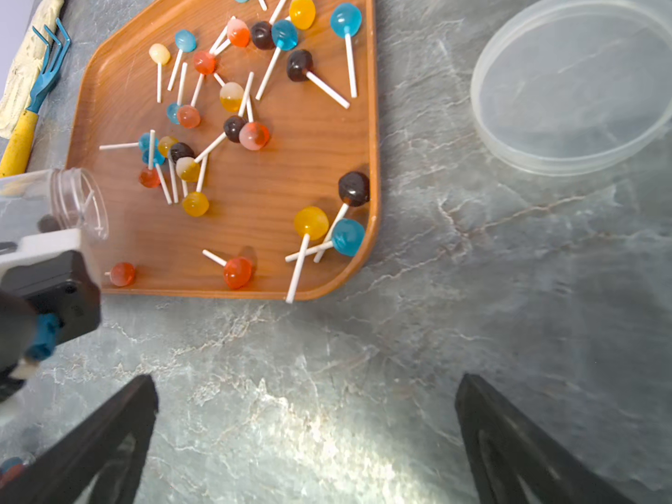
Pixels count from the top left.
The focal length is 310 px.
The approach-axis offset between the TCP and the wooden tray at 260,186 is 9.7 centimetres.
The approach-axis offset between the TCP and the lid at 587,68 is 5.2 centimetres.
I need to move sideways to line up with the lid at 587,68, and the move is 9.3 centimetres to the right.
Taken left-right from the claw, the wooden tray is located 2.5 centimetres to the left.
To point straight at the wooden tray, the robot's hand shifts in its camera picture up.
